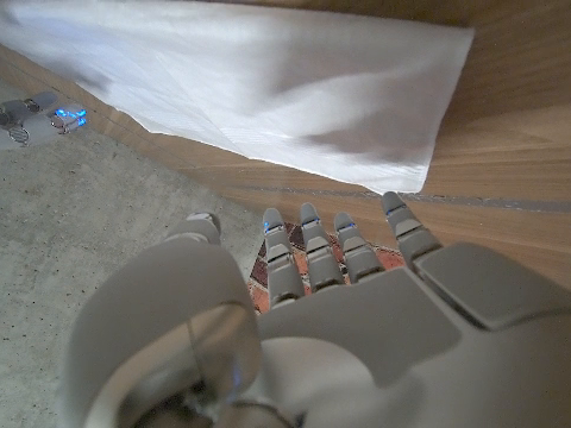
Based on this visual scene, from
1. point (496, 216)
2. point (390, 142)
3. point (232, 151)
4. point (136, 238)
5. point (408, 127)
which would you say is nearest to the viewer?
point (408, 127)

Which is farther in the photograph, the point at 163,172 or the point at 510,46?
the point at 163,172

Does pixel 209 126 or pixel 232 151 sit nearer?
pixel 209 126

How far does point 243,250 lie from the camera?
0.953 meters

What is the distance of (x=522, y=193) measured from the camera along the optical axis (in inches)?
7.34

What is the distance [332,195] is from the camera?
37.3 cm

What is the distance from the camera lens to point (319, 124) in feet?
0.686

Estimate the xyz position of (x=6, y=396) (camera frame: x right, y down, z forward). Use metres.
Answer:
(-0.661, 0.398, 0.622)

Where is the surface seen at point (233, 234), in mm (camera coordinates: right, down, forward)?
(-180, 67, 923)

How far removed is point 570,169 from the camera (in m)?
0.148

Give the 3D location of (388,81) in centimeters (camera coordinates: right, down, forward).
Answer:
(5.5, -6.5, 14.3)

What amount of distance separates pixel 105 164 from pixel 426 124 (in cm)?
76.6

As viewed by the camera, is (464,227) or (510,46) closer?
(510,46)

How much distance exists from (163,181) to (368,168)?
68.7 cm

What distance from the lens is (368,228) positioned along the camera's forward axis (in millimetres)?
469

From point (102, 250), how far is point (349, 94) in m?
0.771

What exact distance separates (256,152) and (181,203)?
56.3 centimetres

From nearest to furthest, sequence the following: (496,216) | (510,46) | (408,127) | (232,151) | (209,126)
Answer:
(510,46) < (408,127) < (496,216) < (209,126) < (232,151)

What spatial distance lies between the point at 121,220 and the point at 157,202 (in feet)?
0.328

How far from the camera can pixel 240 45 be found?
6.40 inches

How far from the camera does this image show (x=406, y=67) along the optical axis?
0.130 meters

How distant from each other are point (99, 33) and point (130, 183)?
1.940 ft

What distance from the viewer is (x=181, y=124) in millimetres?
344
